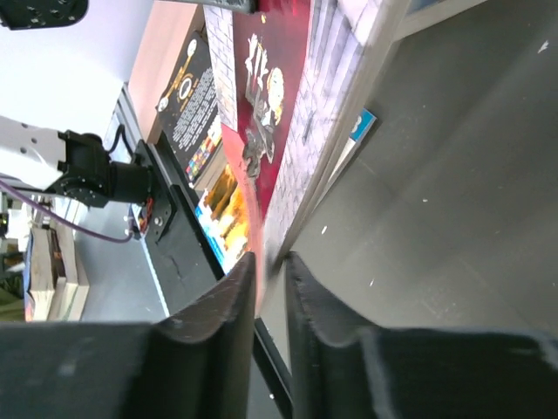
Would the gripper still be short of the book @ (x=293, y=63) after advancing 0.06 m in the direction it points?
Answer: nope
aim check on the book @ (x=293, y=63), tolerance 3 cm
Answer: nope
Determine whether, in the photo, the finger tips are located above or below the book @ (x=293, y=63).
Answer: below
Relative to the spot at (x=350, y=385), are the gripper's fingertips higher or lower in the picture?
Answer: higher
